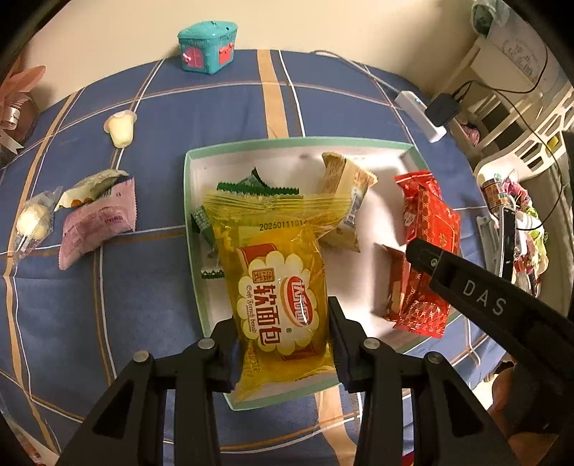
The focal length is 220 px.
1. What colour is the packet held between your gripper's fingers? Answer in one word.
Yellow
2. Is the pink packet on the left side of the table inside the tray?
No, the pink packet is lying on the striped cloth outside the tray.
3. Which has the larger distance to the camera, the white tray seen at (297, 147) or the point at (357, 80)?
point at (357, 80)
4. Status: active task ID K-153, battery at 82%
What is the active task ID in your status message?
The task ID is K-153.
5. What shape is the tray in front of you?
The tray is rectangular with rounded corners.
